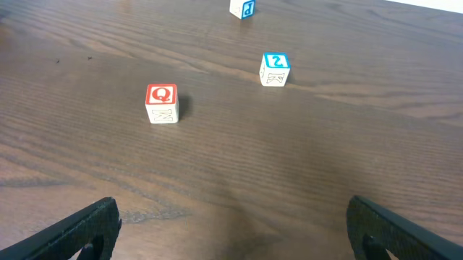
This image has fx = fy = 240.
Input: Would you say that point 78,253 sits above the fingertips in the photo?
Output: no
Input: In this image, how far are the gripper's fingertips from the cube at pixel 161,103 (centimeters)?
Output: 16.6 cm
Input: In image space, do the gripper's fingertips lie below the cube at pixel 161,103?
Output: yes
